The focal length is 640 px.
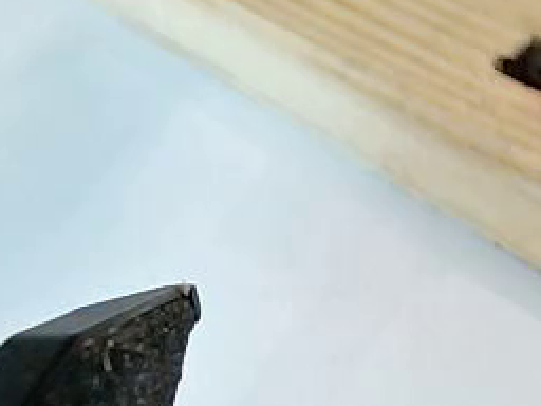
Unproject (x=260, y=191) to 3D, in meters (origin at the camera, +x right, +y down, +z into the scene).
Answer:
(-0.002, -0.003, 0.177)

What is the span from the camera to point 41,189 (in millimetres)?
192

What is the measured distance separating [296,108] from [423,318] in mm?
72

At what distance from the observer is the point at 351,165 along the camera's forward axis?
177 mm

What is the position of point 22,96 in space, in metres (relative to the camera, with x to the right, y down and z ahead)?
(-0.074, -0.032, 0.215)

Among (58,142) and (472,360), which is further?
(58,142)

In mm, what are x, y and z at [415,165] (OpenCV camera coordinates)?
(37, -10, 161)

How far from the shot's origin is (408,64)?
6.34 inches

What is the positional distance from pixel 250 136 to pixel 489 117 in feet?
0.23

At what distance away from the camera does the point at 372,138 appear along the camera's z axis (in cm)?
16.7

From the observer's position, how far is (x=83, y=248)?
17.7 cm

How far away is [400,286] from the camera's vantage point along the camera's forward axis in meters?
0.15

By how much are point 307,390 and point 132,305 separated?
0.214 feet

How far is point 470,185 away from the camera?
0.15m

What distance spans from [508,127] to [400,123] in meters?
0.03

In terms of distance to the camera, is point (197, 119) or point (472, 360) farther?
point (197, 119)

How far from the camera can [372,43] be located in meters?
0.17

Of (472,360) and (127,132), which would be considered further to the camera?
(127,132)

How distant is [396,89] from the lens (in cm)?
15.7

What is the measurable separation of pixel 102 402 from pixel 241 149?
0.12m

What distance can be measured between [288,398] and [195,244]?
50 mm
